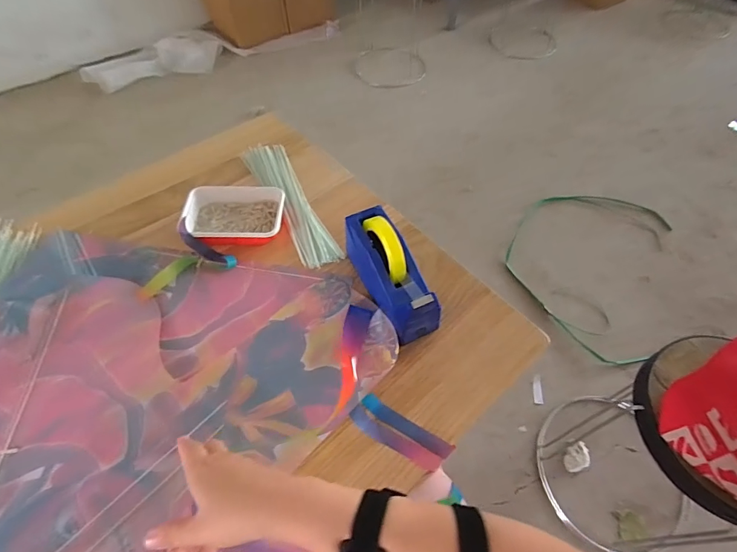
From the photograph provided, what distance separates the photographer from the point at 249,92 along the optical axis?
1780 mm

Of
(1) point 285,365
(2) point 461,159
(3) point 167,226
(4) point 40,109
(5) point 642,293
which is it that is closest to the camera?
(1) point 285,365

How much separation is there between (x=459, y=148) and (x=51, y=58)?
183.5 centimetres

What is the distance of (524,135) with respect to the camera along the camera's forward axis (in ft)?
5.18

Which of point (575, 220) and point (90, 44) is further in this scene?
point (90, 44)

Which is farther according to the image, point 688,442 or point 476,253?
point 476,253

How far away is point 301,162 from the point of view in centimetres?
86.6

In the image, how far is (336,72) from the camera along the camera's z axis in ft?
6.23

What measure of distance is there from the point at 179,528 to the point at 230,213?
0.54 m

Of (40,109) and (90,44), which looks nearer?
(40,109)

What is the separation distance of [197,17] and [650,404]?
248.8 cm

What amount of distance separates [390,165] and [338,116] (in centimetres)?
36.2

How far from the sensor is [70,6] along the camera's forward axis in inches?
73.96

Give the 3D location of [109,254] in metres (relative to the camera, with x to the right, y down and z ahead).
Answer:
(-0.428, -0.036, 0.721)

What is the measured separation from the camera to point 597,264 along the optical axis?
4.112ft

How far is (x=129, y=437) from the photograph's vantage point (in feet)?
1.80

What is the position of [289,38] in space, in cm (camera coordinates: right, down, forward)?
(-39.2, -119.5, 212.1)

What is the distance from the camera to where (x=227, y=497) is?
338 millimetres

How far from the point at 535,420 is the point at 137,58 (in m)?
2.21

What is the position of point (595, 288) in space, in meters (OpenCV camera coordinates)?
(0.705, 0.040, 1.249)

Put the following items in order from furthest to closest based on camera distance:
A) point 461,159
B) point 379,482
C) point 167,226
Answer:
point 461,159
point 167,226
point 379,482

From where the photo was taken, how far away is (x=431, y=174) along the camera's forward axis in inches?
61.05

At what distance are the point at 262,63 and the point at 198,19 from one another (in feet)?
1.88
